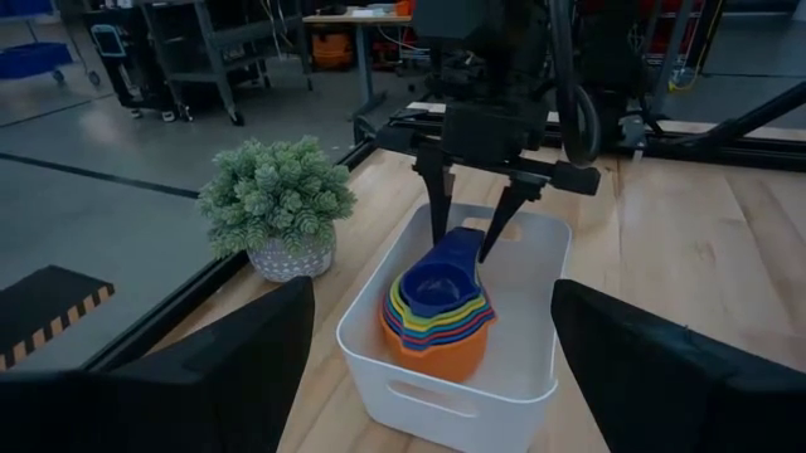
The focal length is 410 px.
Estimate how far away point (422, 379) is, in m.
0.227
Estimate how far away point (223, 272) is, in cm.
42.3
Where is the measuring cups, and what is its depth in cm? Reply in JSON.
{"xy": [433, 313], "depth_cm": 27.4}
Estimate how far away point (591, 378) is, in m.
0.091
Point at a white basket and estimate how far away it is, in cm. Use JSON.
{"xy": [440, 405], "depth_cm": 24.6}
